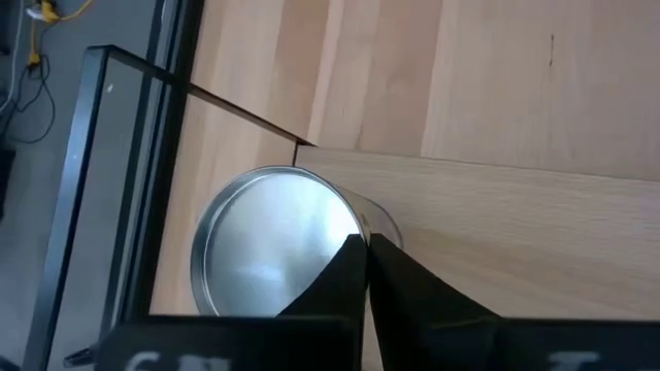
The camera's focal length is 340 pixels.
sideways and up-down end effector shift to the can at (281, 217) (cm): 3 to the left, then 0 up
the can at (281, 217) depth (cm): 12
